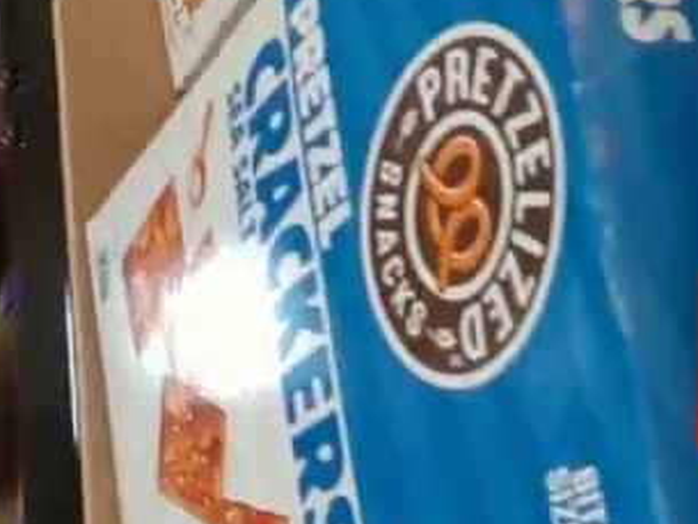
Q: If I'm looking through this camera, how far away is the spot at <561, 522>?
A: approx. 7.3 inches
Q: Looking at this photo, what's the depth of the spot at <465, 110>?
A: approx. 8.4 inches
Q: Find the distance between the spot at <280, 113> and the camera.
A: approx. 10.6 inches
Q: Tell me how far it is between the spot at <561, 522> and the spot at <323, 223>.
A: approx. 3.4 inches
Q: the camera and the spot at <323, 223> less than 6.6 inches apart?
A: no
Q: Does the spot at <207, 280> or the spot at <625, 133> sit farther from the camera?
A: the spot at <207, 280>
Q: Depth to the spot at <593, 35>, please.
A: approx. 7.5 inches
